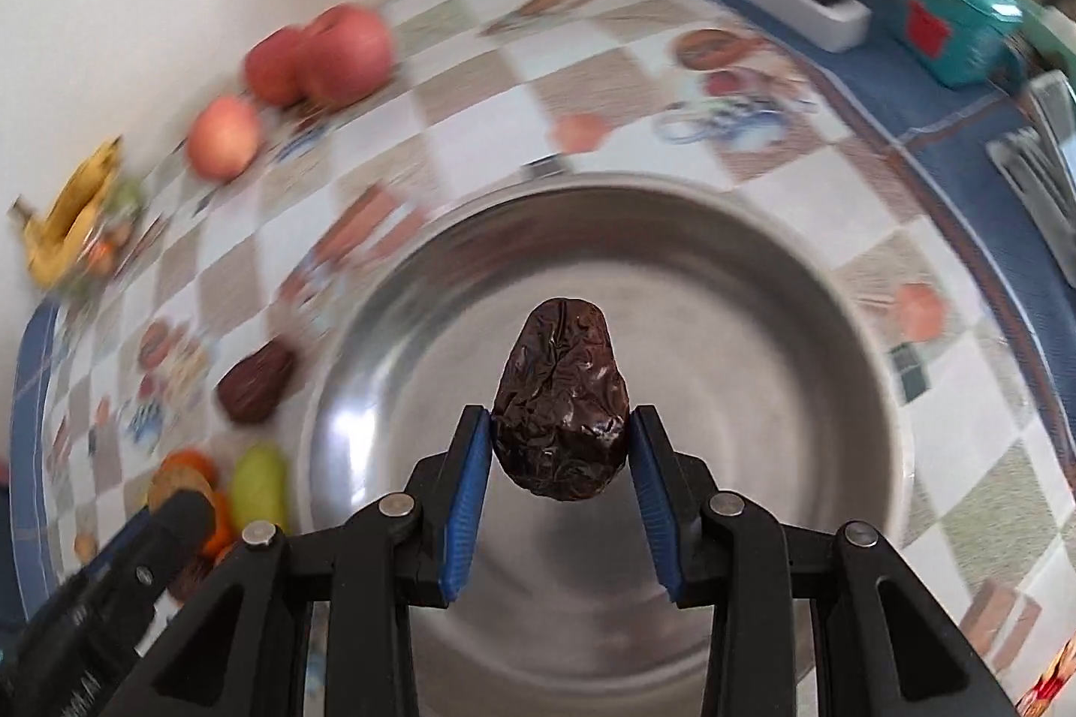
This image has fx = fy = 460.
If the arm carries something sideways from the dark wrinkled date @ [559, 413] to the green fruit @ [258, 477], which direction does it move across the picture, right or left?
Left
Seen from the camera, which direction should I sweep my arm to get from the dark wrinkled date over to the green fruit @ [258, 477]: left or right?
Left
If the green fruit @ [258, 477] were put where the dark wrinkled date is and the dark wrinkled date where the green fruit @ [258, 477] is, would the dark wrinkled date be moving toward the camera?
No
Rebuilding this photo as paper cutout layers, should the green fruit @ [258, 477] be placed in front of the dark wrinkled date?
No
